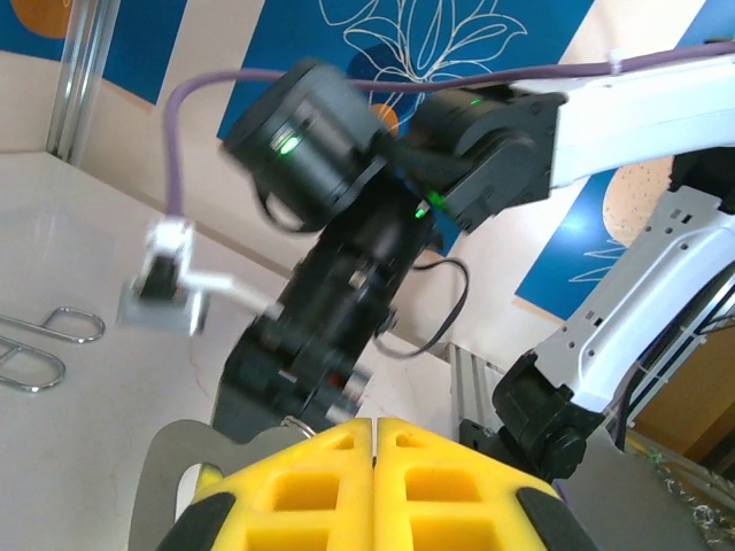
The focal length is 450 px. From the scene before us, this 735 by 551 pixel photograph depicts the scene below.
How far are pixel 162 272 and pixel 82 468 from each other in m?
0.18

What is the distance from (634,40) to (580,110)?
49.6 cm

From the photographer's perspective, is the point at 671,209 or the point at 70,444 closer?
the point at 70,444

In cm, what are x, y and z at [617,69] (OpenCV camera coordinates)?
(15.2, -12.5, 27.3)

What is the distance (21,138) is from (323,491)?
0.84 m

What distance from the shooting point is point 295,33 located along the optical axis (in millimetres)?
664

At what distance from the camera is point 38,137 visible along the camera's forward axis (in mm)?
710

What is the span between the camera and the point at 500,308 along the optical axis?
73.2cm

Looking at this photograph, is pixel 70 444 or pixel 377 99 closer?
pixel 70 444

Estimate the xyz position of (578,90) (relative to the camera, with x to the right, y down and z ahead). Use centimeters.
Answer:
(11.5, -10.1, 24.5)

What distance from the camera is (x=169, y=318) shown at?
216 millimetres

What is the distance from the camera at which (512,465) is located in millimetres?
418

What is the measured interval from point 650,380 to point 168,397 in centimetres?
68.8

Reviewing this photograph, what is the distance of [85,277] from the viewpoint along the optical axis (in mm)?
472

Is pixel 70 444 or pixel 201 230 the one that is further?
pixel 201 230

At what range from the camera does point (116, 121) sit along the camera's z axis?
0.74 meters

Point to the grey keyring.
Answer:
[162,468]

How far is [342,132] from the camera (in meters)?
0.22
